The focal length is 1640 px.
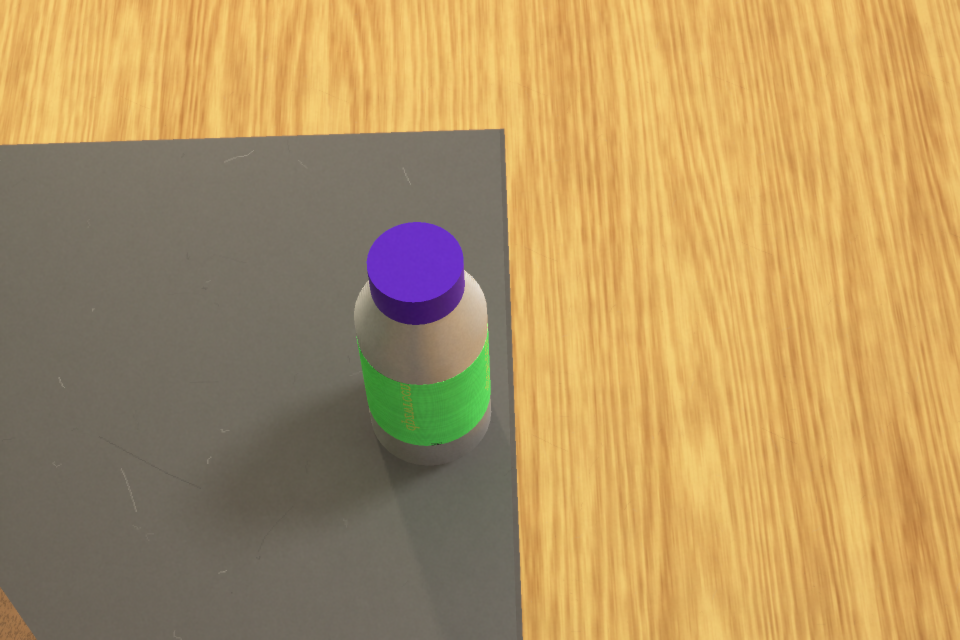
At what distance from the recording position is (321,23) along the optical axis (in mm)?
1686

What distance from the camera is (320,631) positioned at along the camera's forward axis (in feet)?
1.78

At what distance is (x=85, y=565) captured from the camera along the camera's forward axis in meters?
0.56

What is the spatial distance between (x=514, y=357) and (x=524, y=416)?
0.06m

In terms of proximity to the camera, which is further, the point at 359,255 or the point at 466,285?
the point at 359,255

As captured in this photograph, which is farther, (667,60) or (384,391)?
(667,60)

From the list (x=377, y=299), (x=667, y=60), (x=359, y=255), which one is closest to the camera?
(x=377, y=299)

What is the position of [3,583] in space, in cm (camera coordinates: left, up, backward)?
(16.2, -8.9, -55.5)

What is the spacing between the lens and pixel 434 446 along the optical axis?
22.15 inches

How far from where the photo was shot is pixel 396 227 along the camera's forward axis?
512 mm

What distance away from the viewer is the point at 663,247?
1.53 meters

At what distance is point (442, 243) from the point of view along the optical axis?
0.51 meters

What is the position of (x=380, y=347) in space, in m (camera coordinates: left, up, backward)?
(0.032, -0.009, -0.518)

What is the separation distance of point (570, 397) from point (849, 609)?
29.9 centimetres

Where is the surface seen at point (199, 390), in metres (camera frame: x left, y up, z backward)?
(0.102, -0.026, -0.593)

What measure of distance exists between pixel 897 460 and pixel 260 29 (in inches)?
30.42

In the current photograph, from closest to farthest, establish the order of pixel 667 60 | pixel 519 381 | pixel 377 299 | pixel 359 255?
pixel 377 299 → pixel 359 255 → pixel 519 381 → pixel 667 60

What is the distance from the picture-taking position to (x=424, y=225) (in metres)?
0.51

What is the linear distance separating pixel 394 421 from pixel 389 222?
106 mm

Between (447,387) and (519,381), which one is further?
(519,381)

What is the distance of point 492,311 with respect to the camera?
608 mm

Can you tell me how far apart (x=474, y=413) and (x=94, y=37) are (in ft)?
4.06

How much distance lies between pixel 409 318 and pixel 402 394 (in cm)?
3.8
